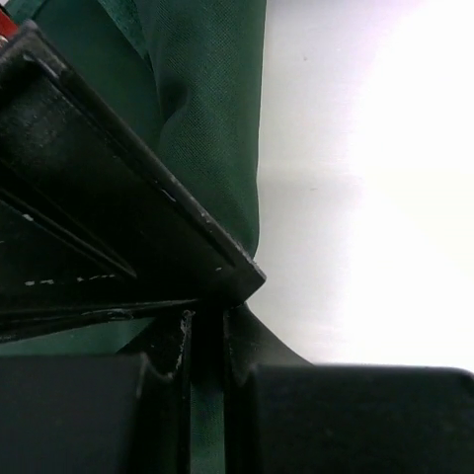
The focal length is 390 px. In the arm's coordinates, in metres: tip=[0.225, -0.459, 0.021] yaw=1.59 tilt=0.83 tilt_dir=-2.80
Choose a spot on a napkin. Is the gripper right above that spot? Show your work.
Napkin: pixel (212, 118)
Where the gripper would land: (208, 287)
Error right in the picture ≈ 0.008 m
Error up in the picture ≈ 0.059 m
Picture right, in the arm's axes = (cos(yaw), sin(yaw)) = (cos(1.59), sin(1.59)) = (-0.019, 1.000)
Picture up, in the arm's axes = (-sin(yaw), cos(yaw)) = (-1.000, -0.019)
Move = error right * picture right + error up * picture up = 0.008 * (-0.019, 1.000) + 0.059 * (-1.000, -0.019) = (-0.059, 0.007) m
Target = tip + move = (0.225, -0.459) + (-0.059, 0.007) = (0.166, -0.452) m
Distance to move = sqrt((-0.059)^2 + 0.007^2) = 0.059 m
Lined up (within 0.02 m)? 0.059 >= 0.02, so no
